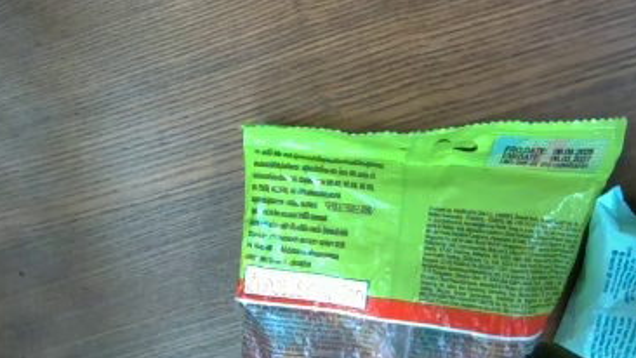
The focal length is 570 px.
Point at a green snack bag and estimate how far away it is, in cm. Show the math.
Location: (412, 228)
Edge pixels: (239, 283), (551, 307)
Size in the image = √((551 - 239)² + (307 - 283)²) = 313 px
Physical size ≈ 12.2 cm
Depth = focal length · physical size / size in the image = 570 · 12.2 / 313 = 22.2 cm
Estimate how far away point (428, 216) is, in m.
0.22
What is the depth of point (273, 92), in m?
0.25
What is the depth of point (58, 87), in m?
0.26
